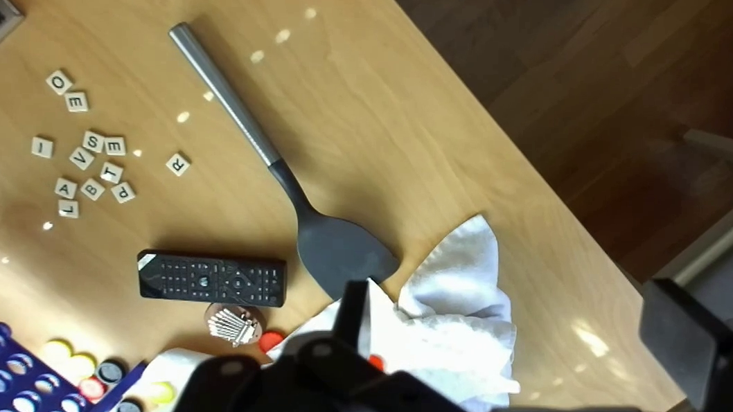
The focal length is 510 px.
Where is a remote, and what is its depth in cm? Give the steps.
Location: (180, 276)
Endpoints: (138, 272), (285, 284)
Span in the image = sqrt((285 - 138)**2 + (284 - 272)**2) = 147 px
Physical span ~ 16.0 cm
Distance from the camera = focal length * physical span / span in the image = 510 * 16.0 / 147 = 55.5 cm
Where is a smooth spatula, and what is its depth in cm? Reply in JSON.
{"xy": [343, 255], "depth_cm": 56.7}
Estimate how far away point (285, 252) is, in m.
0.587
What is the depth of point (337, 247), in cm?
55.8
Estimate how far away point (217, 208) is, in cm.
56.9
